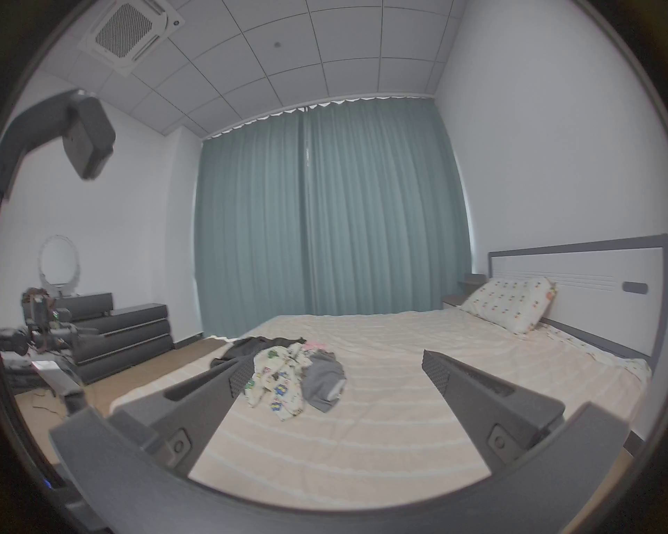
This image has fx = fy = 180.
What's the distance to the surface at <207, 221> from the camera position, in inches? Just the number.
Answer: 79.5
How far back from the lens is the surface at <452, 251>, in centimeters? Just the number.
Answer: 164.7
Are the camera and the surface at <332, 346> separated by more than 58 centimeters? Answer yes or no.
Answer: Yes
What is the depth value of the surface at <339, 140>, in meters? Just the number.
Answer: 1.777
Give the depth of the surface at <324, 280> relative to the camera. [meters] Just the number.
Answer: 1.823
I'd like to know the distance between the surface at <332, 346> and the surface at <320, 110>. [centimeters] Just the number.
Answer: 254.5
